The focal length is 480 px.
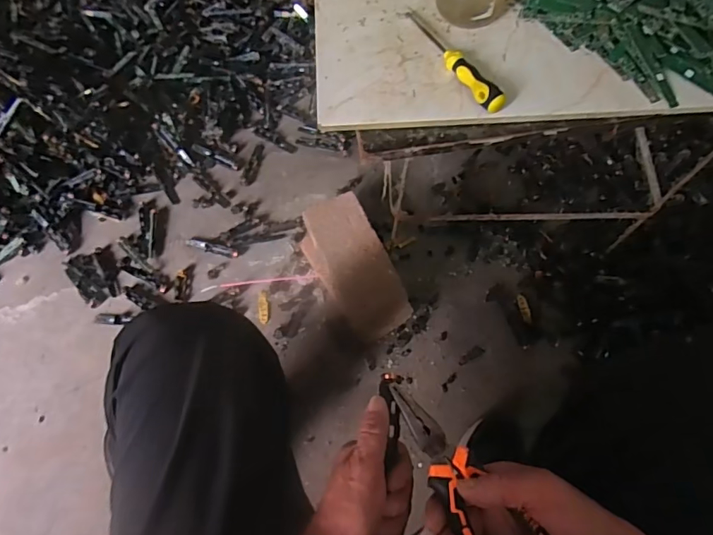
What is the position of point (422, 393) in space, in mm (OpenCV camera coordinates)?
(107, 205, 786)

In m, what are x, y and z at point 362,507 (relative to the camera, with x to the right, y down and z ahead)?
(0.004, 0.161, 0.325)

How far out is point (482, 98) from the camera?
45.4 centimetres

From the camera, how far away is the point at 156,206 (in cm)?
91.2

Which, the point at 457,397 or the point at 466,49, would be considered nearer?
the point at 466,49

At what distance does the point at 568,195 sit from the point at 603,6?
0.46 m

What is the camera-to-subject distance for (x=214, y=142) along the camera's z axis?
947mm

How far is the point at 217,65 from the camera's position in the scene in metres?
0.98

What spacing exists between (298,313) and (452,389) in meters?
0.29

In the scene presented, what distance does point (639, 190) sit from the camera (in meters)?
0.84

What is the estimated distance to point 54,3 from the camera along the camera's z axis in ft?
3.46

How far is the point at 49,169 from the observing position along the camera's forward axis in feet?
2.83

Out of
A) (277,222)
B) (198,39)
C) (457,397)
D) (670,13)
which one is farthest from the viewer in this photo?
(198,39)

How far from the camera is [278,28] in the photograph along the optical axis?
3.399 ft

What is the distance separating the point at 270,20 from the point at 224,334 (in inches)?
35.00

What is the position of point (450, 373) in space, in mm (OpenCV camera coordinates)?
(156, 176, 799)

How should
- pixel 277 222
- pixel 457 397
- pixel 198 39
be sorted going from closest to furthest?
1. pixel 457 397
2. pixel 277 222
3. pixel 198 39

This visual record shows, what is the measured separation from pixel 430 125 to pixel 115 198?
2.204 ft

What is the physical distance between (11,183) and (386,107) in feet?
2.39

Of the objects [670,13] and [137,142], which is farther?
[137,142]

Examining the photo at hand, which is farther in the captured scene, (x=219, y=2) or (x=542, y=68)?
(x=219, y=2)

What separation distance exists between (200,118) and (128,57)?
0.19 m

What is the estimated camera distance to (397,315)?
30.87 inches
